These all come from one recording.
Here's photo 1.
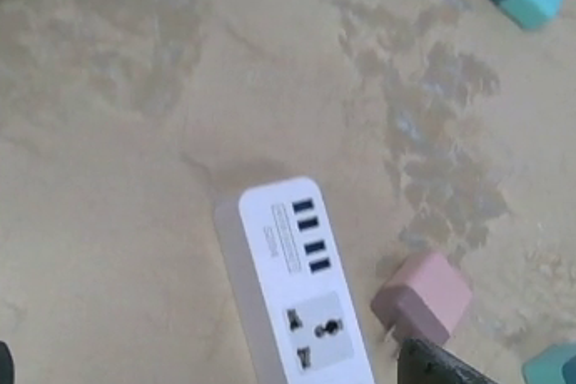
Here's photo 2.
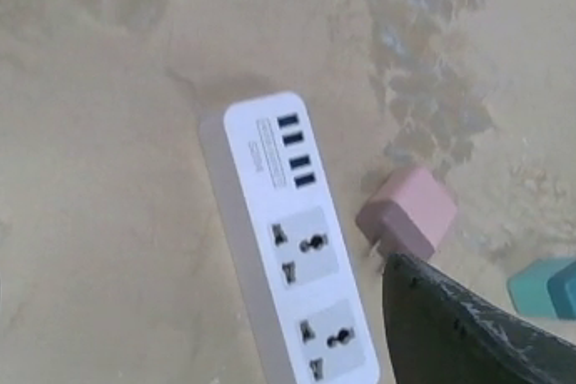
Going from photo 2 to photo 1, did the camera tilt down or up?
up

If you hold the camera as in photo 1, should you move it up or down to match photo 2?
down

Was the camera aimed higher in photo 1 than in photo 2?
yes

